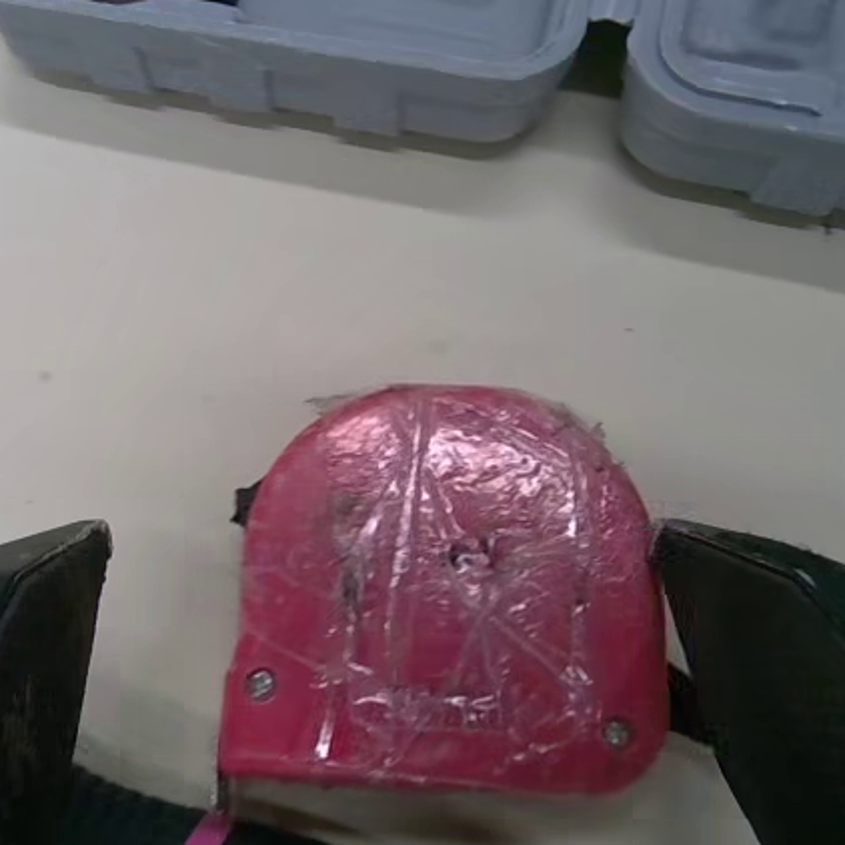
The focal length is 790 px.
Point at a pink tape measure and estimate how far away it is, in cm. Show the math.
Position in the image: (441, 585)
Opposite edges: (242, 578), (660, 596)
Apparent span = sqrt((660 - 242)^2 + (596 - 578)^2) = 418 px
Actual span ≈ 5.3 cm
Distance = focal length * actual span / apparent span = 790 * 5.3 / 418 = 10.0 cm
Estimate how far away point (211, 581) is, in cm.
12.1
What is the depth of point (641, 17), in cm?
12.9
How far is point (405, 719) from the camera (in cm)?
9.4
